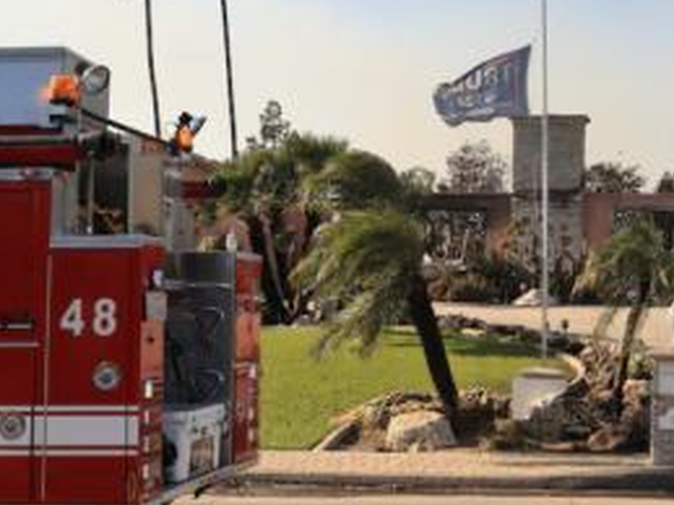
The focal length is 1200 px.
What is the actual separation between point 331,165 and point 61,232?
33.4 ft

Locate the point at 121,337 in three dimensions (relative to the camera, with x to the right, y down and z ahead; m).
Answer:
(-1.17, 0.46, 6.83)

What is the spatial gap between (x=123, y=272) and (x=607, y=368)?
12.4 meters

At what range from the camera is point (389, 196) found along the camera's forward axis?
17.0 metres

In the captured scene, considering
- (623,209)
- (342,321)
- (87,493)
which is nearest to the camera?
(87,493)

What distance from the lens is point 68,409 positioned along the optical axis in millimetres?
6830

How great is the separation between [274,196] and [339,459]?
14337 millimetres

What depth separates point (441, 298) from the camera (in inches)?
1384

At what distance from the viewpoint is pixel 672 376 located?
38.6 feet

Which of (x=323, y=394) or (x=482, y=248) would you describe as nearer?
(x=323, y=394)

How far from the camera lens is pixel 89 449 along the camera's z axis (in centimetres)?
680

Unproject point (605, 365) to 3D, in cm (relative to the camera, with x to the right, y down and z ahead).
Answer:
(412, 175, 1826)

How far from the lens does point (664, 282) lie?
47.9ft

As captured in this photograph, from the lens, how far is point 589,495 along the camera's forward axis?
11.5m

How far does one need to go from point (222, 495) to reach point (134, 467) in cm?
515

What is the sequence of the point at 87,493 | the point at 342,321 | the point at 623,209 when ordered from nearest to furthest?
the point at 87,493
the point at 342,321
the point at 623,209

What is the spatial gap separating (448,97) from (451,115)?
0.31 metres

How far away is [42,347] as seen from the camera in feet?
22.7

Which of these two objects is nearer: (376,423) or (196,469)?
(196,469)

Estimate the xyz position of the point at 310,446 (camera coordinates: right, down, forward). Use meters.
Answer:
(-0.28, 2.27, 14.46)

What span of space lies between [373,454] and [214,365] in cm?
546

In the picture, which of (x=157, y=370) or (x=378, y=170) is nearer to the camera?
(x=157, y=370)

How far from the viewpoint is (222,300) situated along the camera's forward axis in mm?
8173
